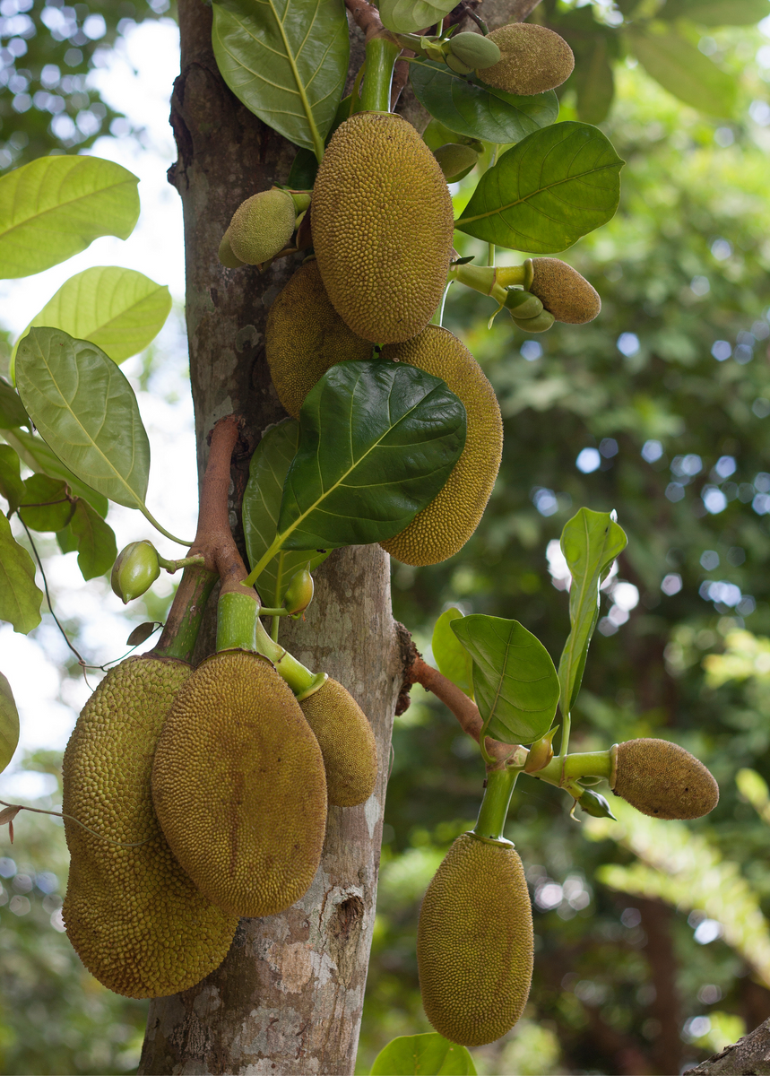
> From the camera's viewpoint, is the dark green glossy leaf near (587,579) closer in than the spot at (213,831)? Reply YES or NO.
NO
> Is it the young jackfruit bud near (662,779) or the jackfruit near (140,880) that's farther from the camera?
The young jackfruit bud
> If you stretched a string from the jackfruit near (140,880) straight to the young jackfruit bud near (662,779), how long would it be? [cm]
40.3 centimeters
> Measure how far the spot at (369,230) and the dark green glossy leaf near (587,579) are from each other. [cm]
36.3 centimeters
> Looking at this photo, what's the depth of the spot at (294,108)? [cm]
104.8 centimeters
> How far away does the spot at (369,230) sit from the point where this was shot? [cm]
92.8 centimeters
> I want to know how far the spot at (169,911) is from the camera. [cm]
84.0 centimeters
